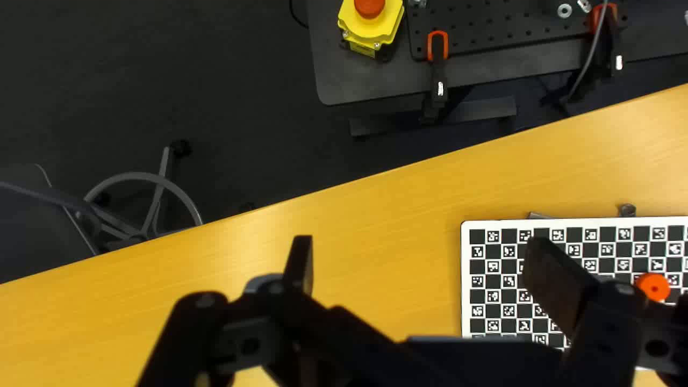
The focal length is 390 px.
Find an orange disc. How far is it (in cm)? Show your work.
Position in the image: (652, 286)
Opposite edges: (643, 274), (666, 298)
Size in the image = √((666 - 643)² + (298 - 274)²) = 33 px
True size ≈ 4.0 cm
Depth = focal length × true size / size in the image = 390 × 4.0 / 33 = 47.3 cm
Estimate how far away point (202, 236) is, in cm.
57.5
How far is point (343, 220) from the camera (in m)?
0.548
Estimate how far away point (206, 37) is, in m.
1.689
